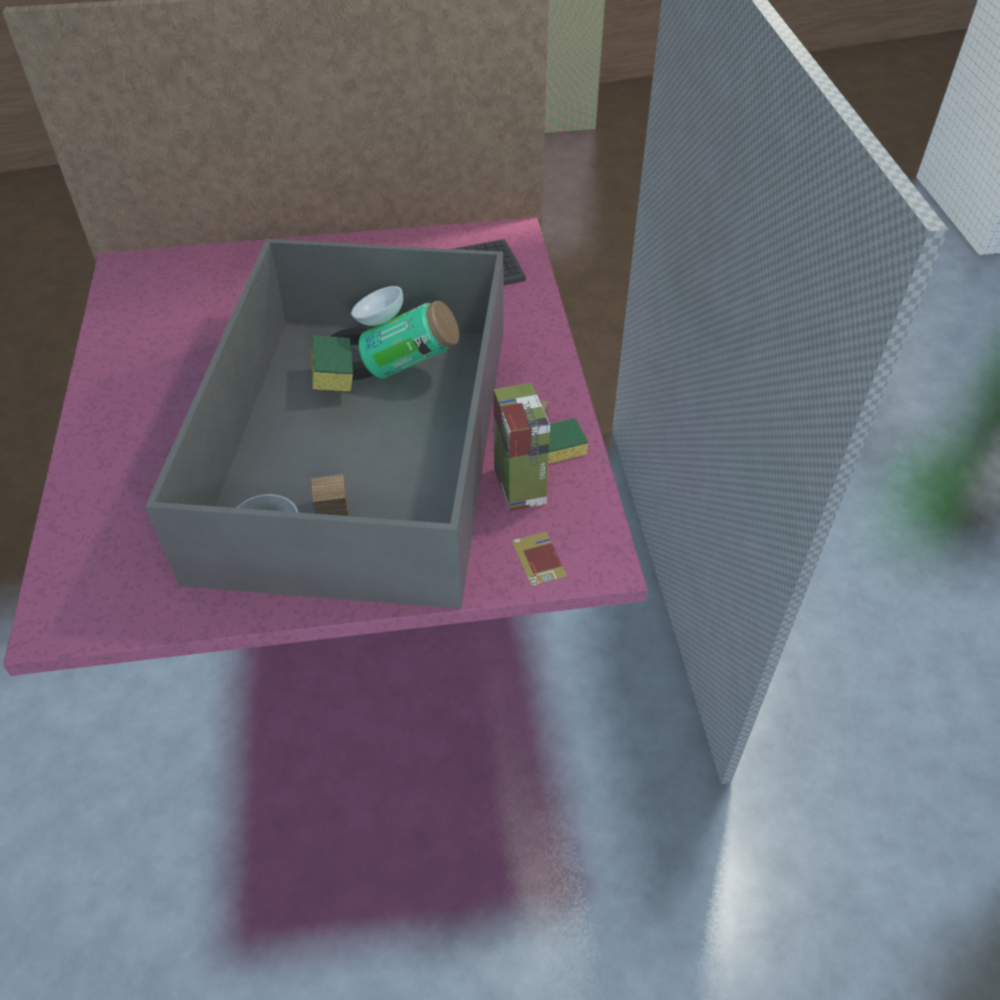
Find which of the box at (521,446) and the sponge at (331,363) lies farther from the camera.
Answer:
sponge
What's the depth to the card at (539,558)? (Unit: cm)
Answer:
139
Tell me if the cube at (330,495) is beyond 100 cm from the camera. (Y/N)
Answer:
Y
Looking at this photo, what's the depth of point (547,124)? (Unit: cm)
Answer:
349
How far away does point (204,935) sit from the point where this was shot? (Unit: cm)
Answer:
168
